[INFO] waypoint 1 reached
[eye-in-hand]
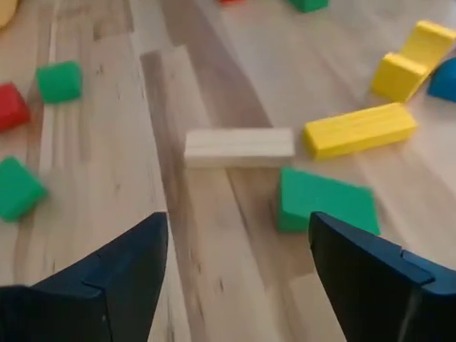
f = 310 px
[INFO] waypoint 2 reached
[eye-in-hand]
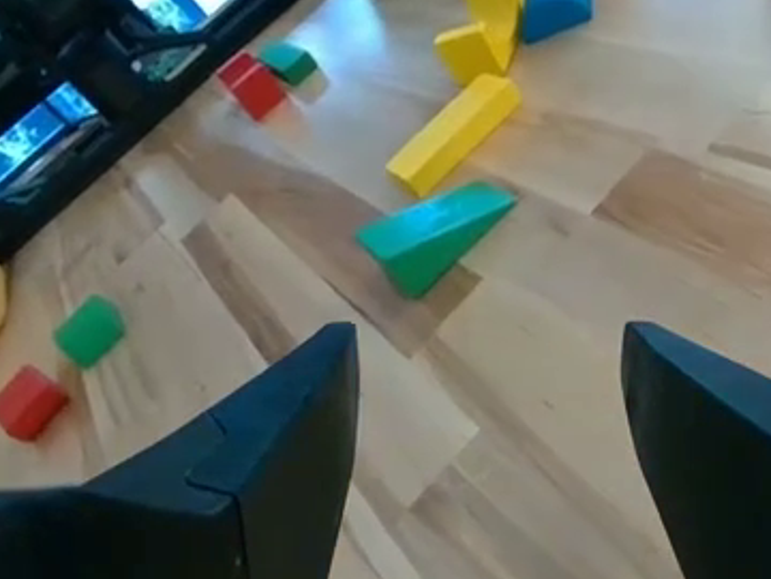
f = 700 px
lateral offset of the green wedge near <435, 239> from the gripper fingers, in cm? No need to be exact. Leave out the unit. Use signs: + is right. -1
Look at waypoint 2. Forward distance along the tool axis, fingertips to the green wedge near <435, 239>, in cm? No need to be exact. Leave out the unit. 17
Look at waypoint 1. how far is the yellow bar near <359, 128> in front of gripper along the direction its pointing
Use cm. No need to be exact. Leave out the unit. 11
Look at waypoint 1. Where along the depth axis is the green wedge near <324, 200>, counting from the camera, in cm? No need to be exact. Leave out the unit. 18
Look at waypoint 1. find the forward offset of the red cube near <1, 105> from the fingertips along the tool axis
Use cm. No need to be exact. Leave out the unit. 15
